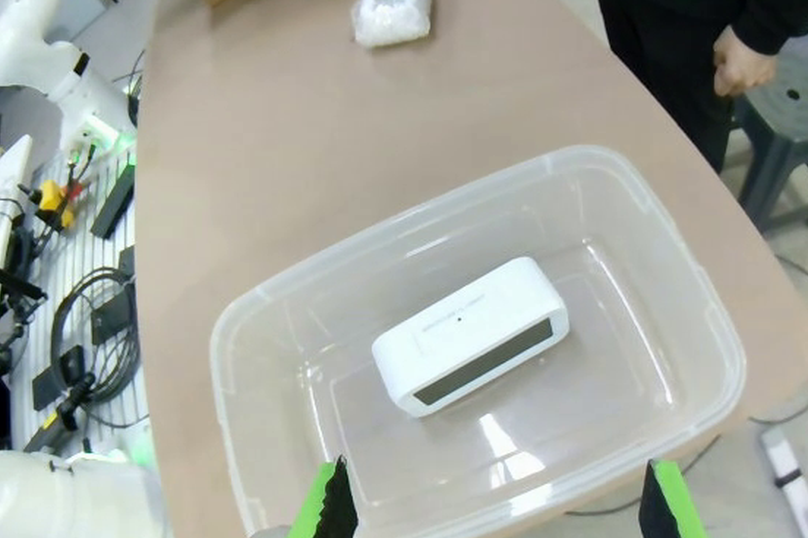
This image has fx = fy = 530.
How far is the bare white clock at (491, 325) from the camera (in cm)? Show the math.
Real size ≈ 13.3 cm
Edge pixels: (385, 386), (555, 289)
Size in the image = √((555 − 385)² + (386 − 289)²) = 196 px
Depth = focal length × real size ÷ size in the image = 530 × 13.3 ÷ 196 = 36.0 cm
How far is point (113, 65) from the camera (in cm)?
244.8
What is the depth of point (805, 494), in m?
1.038
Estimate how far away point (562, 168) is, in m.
0.355
